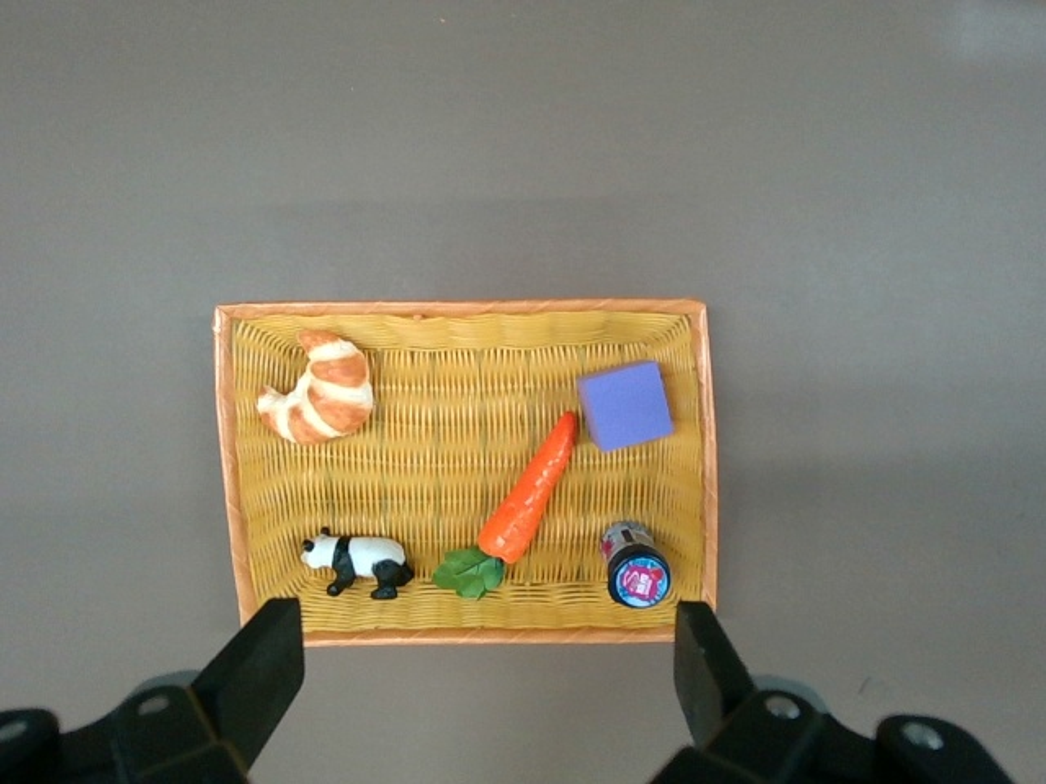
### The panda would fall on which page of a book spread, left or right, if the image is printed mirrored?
right

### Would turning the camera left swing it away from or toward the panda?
toward

